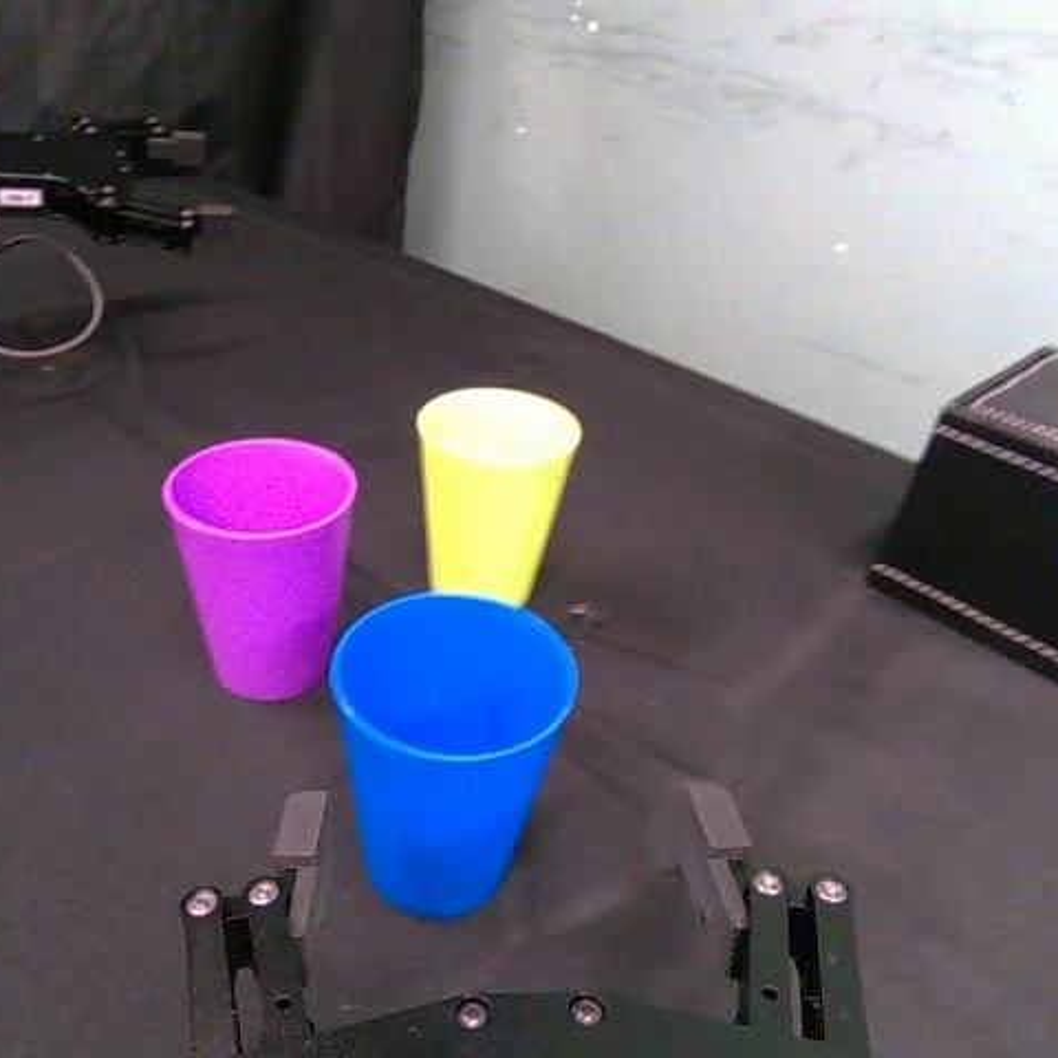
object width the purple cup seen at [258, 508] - 52 mm
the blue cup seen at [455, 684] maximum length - 90 mm
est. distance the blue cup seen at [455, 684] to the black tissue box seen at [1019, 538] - 252 mm
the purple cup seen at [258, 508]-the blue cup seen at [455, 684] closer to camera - The blue cup
